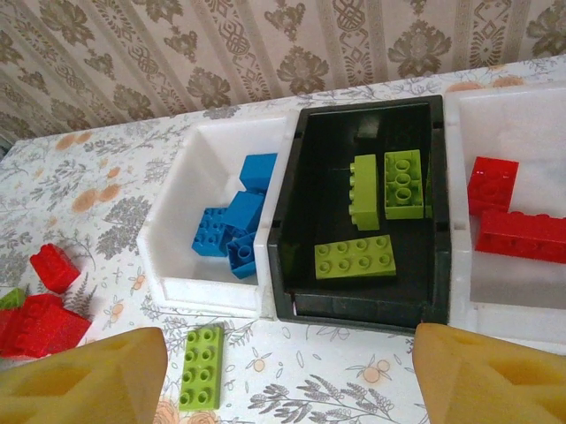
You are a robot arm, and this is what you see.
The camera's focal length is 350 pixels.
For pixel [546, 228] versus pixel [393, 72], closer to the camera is pixel [546, 228].
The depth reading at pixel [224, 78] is 47.5 cm.
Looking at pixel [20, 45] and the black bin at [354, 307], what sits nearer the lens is the black bin at [354, 307].
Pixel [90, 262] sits 40.9 cm from the camera.
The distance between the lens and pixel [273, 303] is 26.4 cm.
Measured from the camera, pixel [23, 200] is 53.3 cm away.
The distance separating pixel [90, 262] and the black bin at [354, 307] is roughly 32.7 cm.
